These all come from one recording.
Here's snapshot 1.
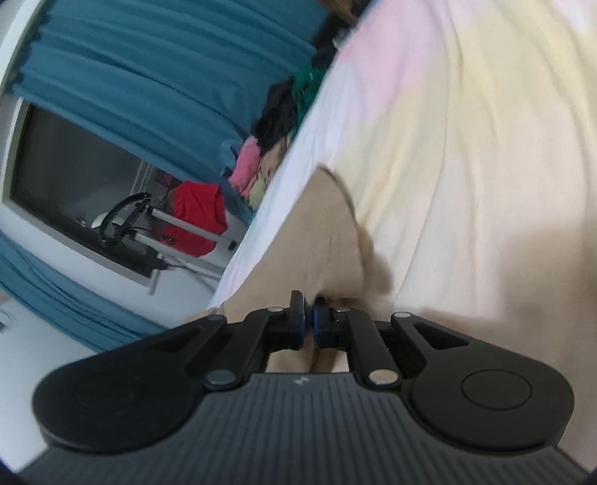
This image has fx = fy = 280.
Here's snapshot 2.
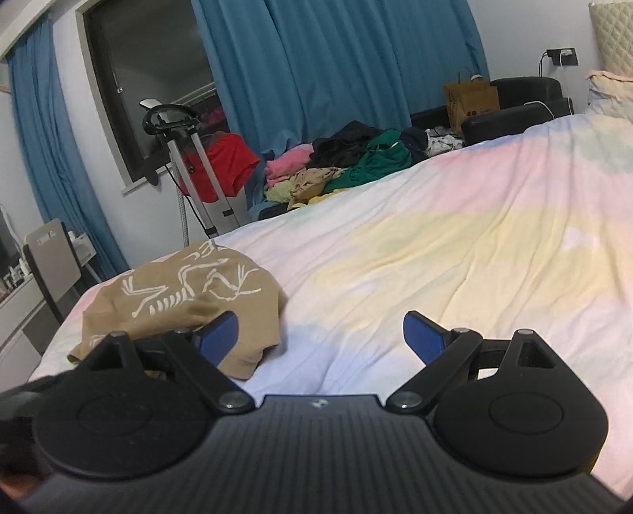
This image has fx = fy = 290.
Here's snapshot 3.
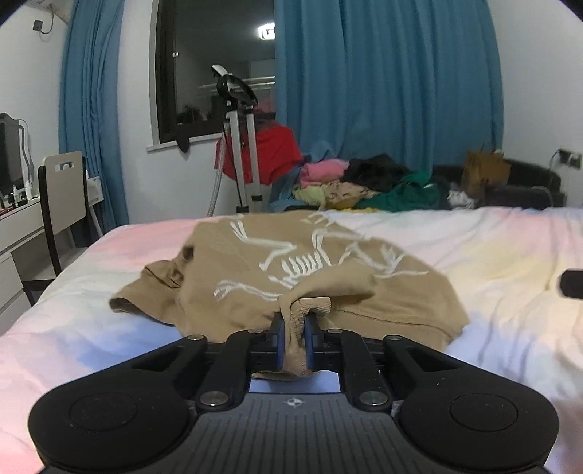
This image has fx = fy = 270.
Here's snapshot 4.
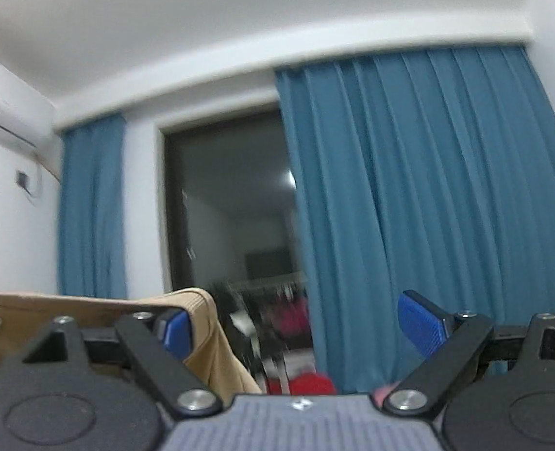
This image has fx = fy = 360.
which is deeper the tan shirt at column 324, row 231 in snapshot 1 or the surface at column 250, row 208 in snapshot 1 the surface at column 250, row 208 in snapshot 1
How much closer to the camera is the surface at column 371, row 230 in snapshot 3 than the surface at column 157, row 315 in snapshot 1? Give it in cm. 116.2 centimetres
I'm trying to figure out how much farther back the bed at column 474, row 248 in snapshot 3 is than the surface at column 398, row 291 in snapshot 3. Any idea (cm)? 14.9 centimetres
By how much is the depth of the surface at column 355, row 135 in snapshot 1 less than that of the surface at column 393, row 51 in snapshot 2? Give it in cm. 105.7 centimetres
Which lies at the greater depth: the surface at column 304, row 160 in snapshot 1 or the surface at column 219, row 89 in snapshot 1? the surface at column 219, row 89 in snapshot 1
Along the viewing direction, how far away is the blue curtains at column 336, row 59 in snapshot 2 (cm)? 131.2 centimetres
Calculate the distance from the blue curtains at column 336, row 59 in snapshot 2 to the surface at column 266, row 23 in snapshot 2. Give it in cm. 42.1 centimetres
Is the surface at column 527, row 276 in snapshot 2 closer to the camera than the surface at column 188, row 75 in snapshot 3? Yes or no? yes
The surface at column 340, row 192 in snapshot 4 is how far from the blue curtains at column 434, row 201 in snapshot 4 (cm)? 46.4 centimetres
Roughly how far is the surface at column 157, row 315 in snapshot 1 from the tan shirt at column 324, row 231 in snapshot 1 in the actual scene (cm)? 183.3 centimetres
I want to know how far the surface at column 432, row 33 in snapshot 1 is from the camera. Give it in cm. 17.9 centimetres
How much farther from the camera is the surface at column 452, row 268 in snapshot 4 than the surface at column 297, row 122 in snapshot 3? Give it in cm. 24.6 centimetres
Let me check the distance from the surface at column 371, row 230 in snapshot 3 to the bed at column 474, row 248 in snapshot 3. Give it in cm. 18.7 centimetres
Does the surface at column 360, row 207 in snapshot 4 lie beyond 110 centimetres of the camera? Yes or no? yes
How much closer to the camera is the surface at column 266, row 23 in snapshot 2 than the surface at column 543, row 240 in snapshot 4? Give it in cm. 31.9 centimetres
